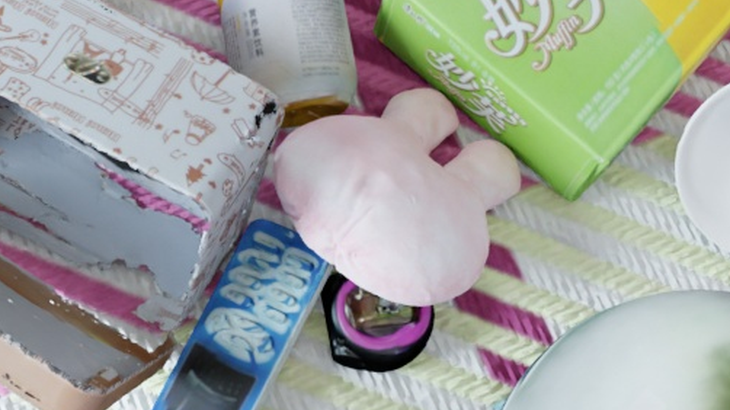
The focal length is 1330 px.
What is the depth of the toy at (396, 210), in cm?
69.6
